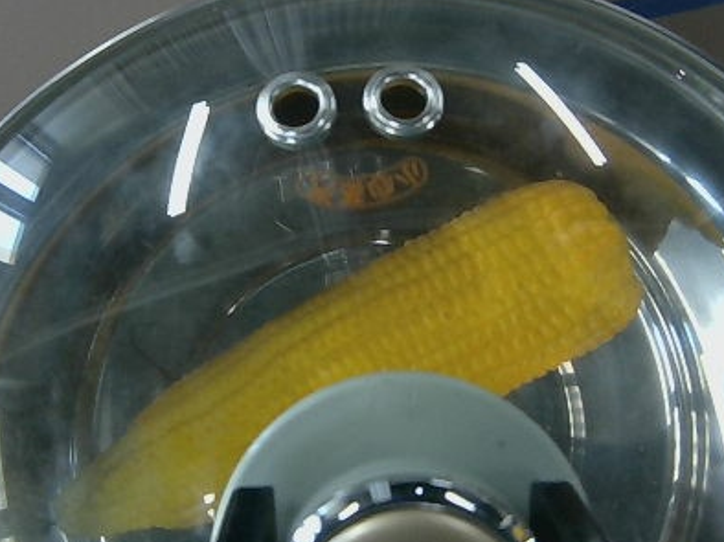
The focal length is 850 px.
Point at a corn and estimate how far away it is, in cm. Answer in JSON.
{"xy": [522, 285], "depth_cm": 22.6}
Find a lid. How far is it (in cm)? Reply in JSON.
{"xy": [282, 129], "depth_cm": 23.6}
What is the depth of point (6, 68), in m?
0.328
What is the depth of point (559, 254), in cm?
22.7
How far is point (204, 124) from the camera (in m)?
0.224
